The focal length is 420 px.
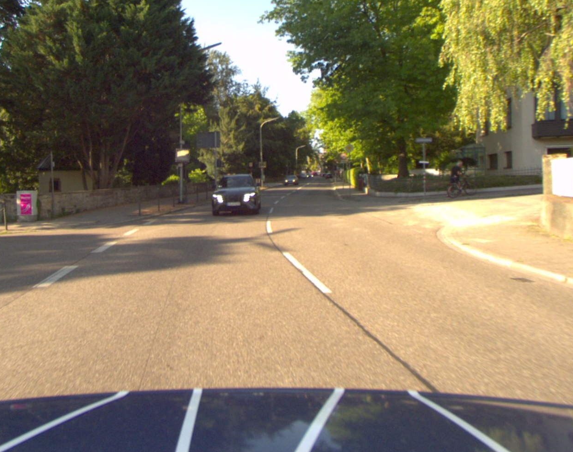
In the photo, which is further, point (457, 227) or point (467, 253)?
point (457, 227)

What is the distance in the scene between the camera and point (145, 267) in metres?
7.62

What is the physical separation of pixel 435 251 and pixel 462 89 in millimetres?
3725

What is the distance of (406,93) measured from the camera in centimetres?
2786

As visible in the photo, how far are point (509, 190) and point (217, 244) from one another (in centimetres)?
1870

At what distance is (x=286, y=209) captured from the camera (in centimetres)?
2119

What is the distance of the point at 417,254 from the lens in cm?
987

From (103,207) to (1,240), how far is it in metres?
7.81

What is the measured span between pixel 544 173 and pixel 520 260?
390 cm

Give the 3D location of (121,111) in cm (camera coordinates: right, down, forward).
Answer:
(-759, -518, 1761)

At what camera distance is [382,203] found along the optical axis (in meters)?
24.8

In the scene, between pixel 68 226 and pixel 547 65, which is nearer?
pixel 547 65

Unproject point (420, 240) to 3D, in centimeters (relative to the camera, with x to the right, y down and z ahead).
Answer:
(318, 30, 1166)

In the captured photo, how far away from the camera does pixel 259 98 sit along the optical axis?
235 feet

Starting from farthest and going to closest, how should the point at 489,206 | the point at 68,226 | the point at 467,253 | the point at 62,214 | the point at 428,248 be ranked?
the point at 489,206 > the point at 62,214 > the point at 68,226 > the point at 428,248 > the point at 467,253

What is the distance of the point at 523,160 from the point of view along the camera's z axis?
2677 centimetres

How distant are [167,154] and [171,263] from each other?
79.8ft

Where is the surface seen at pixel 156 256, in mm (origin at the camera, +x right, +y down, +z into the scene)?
(-2856, 668, 8780)

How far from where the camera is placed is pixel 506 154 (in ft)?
96.5

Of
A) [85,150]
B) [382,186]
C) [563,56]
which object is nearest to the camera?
[563,56]

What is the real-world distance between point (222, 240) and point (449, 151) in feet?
112

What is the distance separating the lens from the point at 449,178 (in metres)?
26.8

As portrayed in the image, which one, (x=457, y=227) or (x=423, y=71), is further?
(x=423, y=71)
